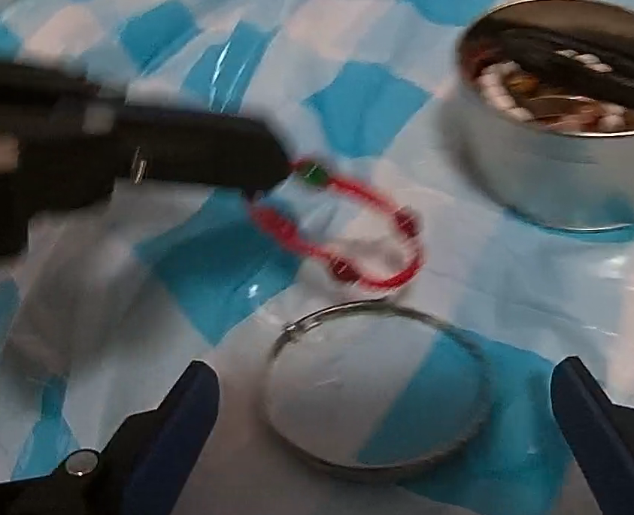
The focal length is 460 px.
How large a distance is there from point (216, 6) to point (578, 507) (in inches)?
14.57

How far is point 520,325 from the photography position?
0.135m

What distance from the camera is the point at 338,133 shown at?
204 mm

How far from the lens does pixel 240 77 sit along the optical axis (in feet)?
0.813

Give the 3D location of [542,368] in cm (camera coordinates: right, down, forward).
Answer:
(6.6, 3.4, 12.4)

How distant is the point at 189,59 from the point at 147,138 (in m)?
0.221

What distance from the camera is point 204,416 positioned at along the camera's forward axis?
106 mm

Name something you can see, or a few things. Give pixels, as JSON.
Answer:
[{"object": "clear lid", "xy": [380, 395]}]

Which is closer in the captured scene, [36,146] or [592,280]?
[36,146]

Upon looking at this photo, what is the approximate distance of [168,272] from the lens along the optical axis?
15.8 centimetres

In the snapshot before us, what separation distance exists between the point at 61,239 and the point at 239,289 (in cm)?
9.1

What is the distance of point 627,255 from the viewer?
0.133 metres

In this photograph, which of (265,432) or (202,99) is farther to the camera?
(202,99)

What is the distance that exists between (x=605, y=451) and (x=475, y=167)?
128 mm

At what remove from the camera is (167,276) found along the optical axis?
157 mm

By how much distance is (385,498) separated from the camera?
11.0 cm

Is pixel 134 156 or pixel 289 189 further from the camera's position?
pixel 289 189

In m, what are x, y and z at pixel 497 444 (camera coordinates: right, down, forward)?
(0.048, 0.052, 0.113)
